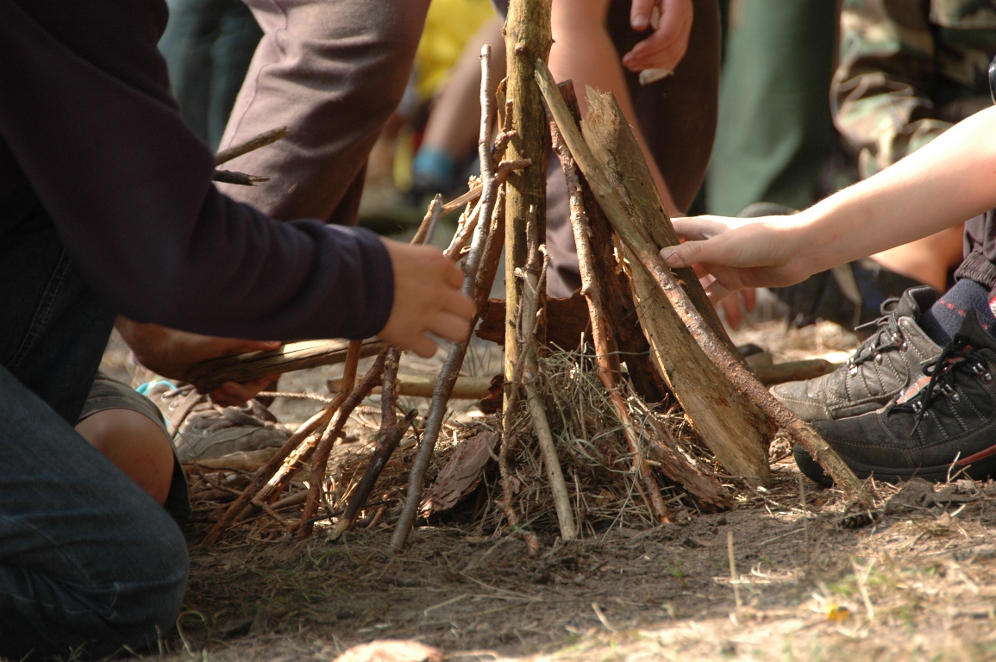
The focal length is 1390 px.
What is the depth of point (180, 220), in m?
1.13
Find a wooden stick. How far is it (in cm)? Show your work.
Location: (470, 283)
Opposite edges: (398, 550), (490, 48)
Span in the image = √((490 - 398)² + (550 - 48)²) = 510 px
Real span ≈ 54.0 cm
Distance from the camera = focal length · real span / span in the image = 1390 · 54.0 / 510 = 147.2 cm
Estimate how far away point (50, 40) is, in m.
1.13
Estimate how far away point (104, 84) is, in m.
1.13
